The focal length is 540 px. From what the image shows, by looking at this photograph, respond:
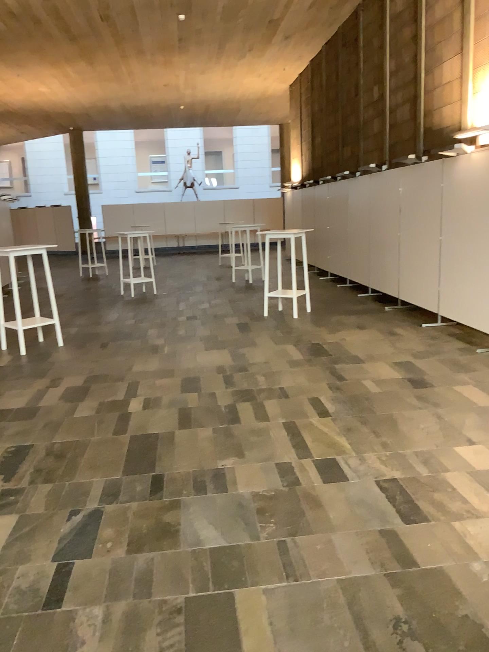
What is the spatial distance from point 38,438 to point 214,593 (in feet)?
6.76

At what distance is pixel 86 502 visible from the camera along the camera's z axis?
2857 millimetres

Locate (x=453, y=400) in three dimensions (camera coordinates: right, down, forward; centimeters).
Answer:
(157, 60, 405)

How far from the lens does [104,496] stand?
2.90 m

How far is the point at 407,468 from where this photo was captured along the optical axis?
120 inches

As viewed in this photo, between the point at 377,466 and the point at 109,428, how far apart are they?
1.85 metres

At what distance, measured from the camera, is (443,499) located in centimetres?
273

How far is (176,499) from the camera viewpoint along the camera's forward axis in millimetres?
2846

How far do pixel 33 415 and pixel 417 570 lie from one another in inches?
119

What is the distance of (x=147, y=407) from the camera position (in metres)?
4.18

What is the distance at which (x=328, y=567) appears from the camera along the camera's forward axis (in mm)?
2246

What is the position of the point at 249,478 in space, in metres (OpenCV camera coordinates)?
(0.03, 0.89, 3.03)

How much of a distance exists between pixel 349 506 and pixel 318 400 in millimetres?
1532

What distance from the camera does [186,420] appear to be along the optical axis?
3906 mm

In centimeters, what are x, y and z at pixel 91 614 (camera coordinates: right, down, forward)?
(-57, 112, 206)

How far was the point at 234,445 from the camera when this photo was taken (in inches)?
136

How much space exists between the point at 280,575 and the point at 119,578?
2.17ft
